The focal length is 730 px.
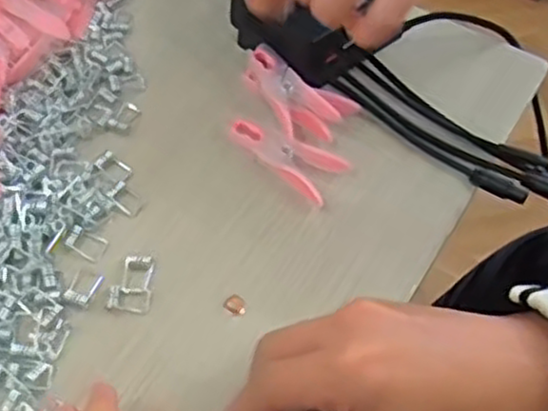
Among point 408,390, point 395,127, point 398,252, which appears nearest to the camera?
point 408,390

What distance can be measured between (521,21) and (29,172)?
136.9 cm

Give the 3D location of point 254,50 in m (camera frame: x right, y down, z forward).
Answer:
(-0.013, -0.100, 0.471)

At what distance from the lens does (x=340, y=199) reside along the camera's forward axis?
43.8 centimetres

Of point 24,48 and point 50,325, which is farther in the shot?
point 24,48

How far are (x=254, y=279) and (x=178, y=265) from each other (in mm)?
43

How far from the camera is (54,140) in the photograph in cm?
44.0

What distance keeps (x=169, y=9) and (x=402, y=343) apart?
0.32 meters

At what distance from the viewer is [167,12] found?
51.1 centimetres

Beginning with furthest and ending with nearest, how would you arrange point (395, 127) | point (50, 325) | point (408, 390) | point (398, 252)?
point (395, 127), point (398, 252), point (50, 325), point (408, 390)

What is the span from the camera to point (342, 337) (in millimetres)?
298

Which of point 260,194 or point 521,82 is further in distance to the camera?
point 521,82

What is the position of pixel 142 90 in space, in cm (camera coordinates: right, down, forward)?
(-8.6, -7.5, 47.2)

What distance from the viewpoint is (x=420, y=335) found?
0.996 ft

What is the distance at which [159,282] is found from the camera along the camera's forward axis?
39.8 cm

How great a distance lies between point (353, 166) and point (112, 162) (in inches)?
5.76

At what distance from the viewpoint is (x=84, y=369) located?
0.37 metres

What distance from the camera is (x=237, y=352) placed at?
0.38m

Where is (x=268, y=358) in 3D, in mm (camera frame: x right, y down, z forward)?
(-2, 65, 316)

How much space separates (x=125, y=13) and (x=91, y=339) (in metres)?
0.24

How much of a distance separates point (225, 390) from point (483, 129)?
0.27 m

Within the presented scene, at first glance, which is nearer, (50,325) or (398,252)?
(50,325)

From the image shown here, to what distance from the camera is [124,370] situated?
369 mm
